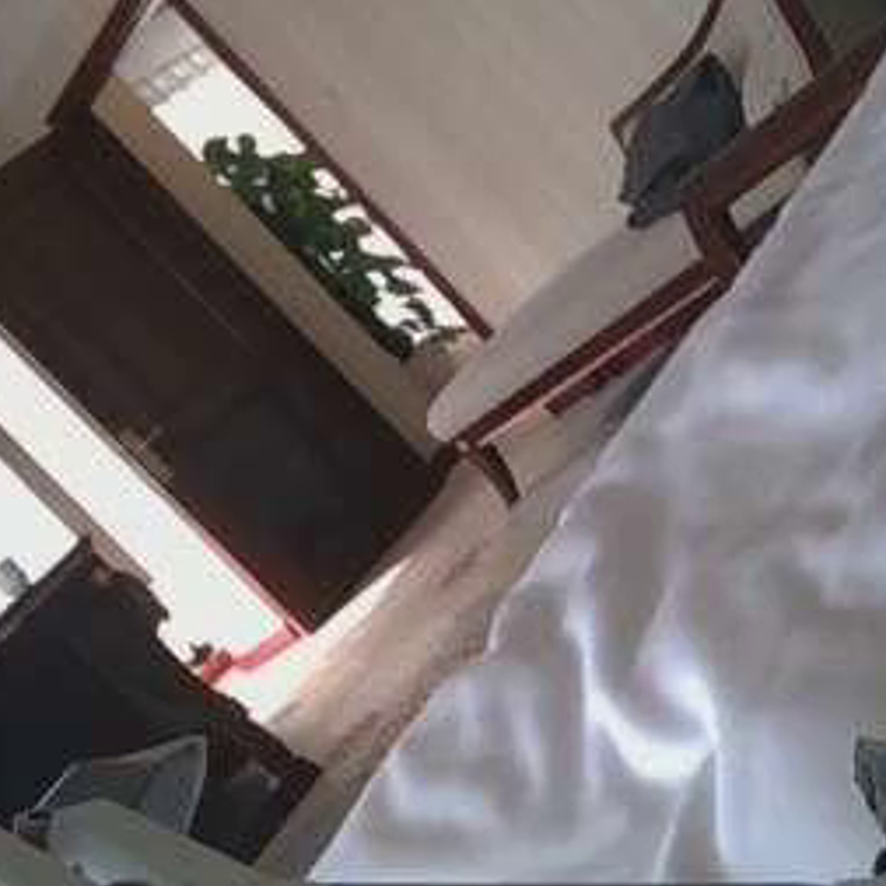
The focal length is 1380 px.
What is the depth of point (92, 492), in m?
4.978
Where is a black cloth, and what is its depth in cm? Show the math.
Pixel: (688, 124)
Edges: (624, 201), (730, 75)
Apparent size = sqrt((730 - 624)**2 + (201 - 75)**2) = 165 px
Real size ~ 40.8 cm
Depth = focal length * real size / apparent size = 1380 * 40.8 / 165 = 341.2 cm
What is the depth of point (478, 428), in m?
3.869
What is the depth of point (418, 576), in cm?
441.1
